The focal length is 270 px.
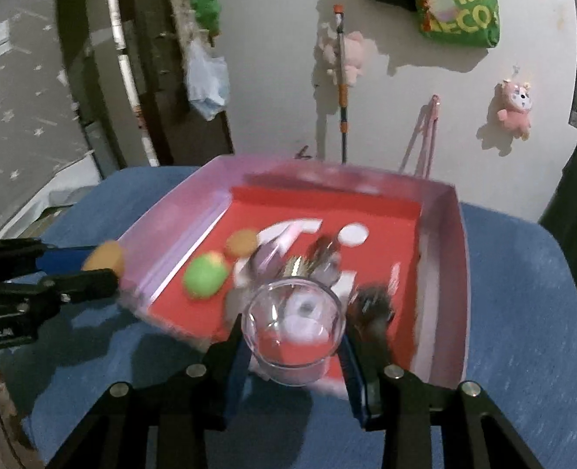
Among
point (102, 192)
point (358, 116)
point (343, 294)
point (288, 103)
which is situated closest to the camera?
point (343, 294)

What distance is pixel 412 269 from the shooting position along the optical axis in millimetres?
252

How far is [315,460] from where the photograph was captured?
0.447 ft

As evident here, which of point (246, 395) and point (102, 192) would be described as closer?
point (246, 395)

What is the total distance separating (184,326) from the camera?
0.23 metres

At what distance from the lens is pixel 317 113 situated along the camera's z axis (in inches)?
46.83

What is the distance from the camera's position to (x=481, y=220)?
0.31 m

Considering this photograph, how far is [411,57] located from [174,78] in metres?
0.90

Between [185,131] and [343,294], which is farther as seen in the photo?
[185,131]

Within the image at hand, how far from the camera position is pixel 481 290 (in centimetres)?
22.3

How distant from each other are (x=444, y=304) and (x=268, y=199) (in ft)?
0.82

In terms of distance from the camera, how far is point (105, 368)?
7.87 inches

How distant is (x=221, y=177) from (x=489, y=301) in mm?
378

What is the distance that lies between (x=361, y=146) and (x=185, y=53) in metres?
0.88

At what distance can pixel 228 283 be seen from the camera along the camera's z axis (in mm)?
272

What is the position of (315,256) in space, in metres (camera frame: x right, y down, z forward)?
(0.026, 0.021, 0.257)

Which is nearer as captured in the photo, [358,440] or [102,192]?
[358,440]

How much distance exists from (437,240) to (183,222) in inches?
12.31

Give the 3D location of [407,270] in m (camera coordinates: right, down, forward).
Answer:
(0.122, 0.036, 0.251)

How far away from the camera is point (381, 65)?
2.997 ft

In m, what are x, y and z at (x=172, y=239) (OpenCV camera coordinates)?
(-0.145, 0.004, 0.312)

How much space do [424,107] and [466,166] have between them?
33.8cm

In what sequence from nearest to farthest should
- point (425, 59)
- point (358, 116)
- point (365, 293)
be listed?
point (365, 293) < point (425, 59) < point (358, 116)
